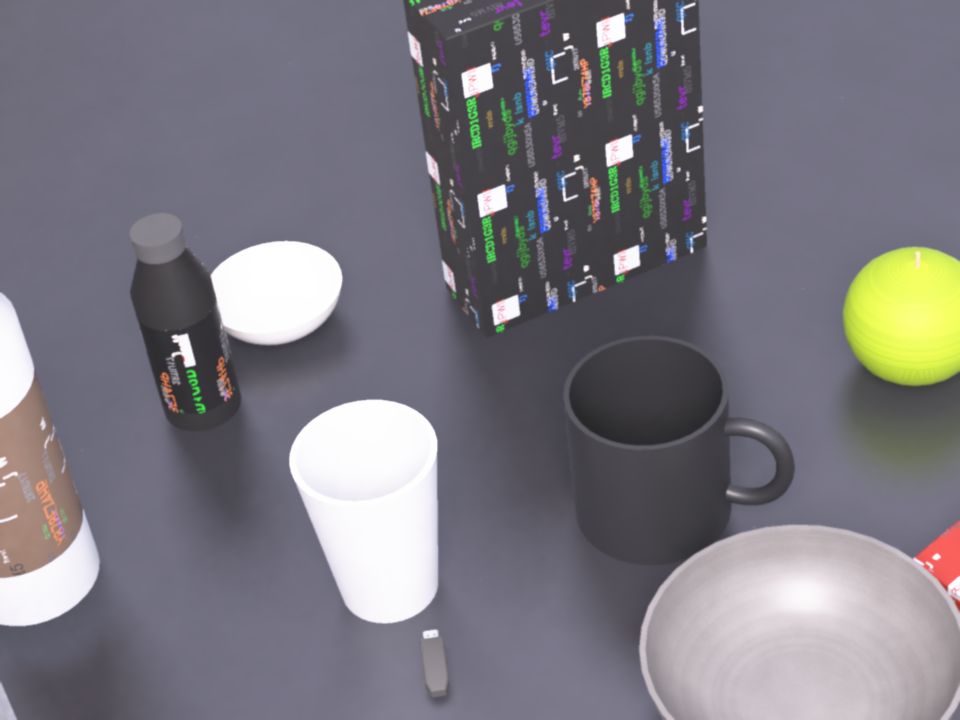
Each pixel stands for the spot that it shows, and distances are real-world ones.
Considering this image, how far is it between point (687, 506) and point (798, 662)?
0.102m

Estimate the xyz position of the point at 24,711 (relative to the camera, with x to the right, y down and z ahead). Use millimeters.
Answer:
(-244, 188, 1084)

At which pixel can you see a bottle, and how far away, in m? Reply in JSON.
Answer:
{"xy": [182, 327], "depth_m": 1.174}

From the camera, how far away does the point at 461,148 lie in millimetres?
1165

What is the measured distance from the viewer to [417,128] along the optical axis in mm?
1436

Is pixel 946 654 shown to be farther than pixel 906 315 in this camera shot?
No

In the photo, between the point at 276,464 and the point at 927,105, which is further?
the point at 927,105

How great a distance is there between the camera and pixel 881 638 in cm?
104.7

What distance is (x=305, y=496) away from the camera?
1.041 metres

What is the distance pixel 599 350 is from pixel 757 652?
0.185 meters

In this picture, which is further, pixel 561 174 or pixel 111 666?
pixel 561 174

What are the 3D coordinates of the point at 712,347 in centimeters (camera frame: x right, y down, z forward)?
(14.2, -0.8, 123.8)

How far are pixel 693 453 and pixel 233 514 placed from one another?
0.924 feet

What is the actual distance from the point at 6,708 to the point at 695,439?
47.0 cm

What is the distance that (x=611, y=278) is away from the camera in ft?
4.214

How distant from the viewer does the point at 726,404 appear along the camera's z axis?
3.520ft

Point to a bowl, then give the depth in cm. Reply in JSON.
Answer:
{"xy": [276, 291], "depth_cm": 131.3}

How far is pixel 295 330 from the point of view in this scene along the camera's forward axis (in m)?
1.252

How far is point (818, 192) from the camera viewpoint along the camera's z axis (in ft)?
4.388
